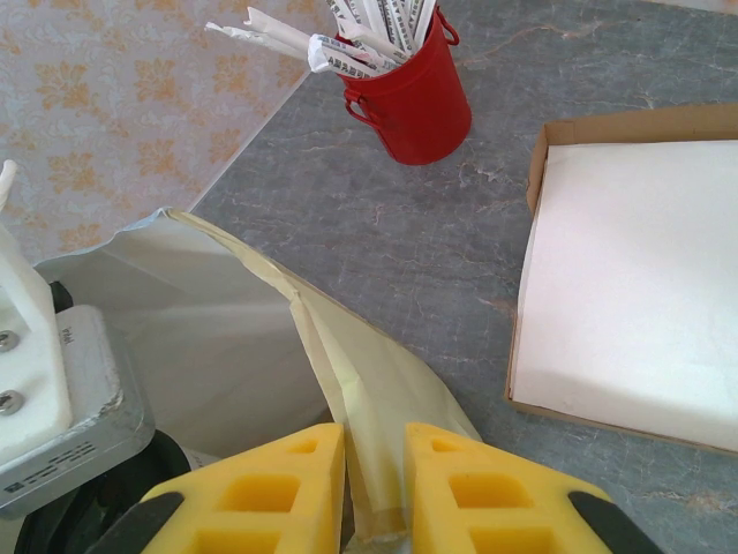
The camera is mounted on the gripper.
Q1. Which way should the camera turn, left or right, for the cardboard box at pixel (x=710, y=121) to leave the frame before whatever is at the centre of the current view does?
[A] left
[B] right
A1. [A]

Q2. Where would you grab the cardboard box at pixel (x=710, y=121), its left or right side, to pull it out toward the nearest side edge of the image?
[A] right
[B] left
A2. [A]

